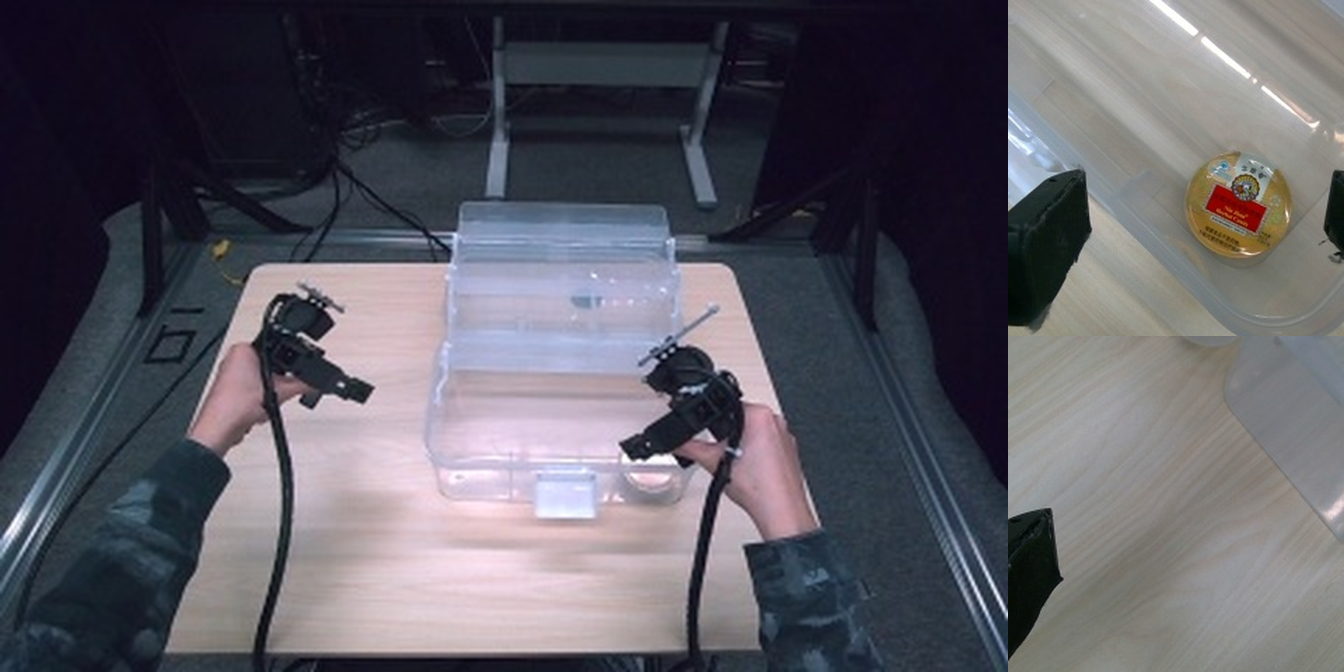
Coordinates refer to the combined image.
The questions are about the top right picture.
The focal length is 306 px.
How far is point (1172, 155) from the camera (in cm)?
23.0
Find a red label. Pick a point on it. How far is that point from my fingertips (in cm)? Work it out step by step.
Where the fingertips would meet: pixel (1204, 185), depth: about 11.2 cm
Red label: pixel (1239, 205), depth: about 19.5 cm
Ahead = object depth - fingertip depth = 19.5 - 11.2 = 8.3 cm
Right of the fingertips: about 2.9 cm
Down from the fingertips: about 1.7 cm
Straight-line distance = sqrt(ahead^2 + right^2 + down^2) = sqrt(8.3^2 + 2.9^2 + 1.7^2) = 9.0 cm
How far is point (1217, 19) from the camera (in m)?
0.240
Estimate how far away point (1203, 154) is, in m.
0.229
